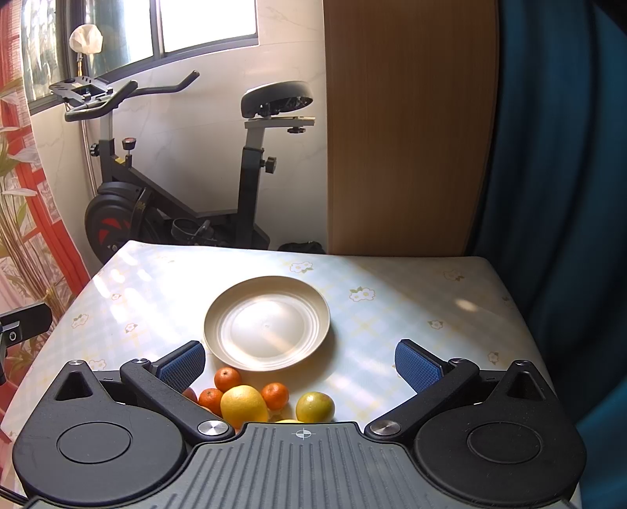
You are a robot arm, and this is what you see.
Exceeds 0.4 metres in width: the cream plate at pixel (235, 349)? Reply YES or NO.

NO

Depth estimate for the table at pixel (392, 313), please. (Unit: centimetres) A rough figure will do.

47 centimetres

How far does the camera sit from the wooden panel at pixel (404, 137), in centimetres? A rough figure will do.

46 centimetres

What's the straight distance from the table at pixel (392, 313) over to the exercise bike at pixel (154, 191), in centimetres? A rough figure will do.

91 centimetres

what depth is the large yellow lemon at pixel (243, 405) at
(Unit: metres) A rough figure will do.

0.31 metres

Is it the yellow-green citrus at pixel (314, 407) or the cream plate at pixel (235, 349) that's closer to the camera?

The yellow-green citrus

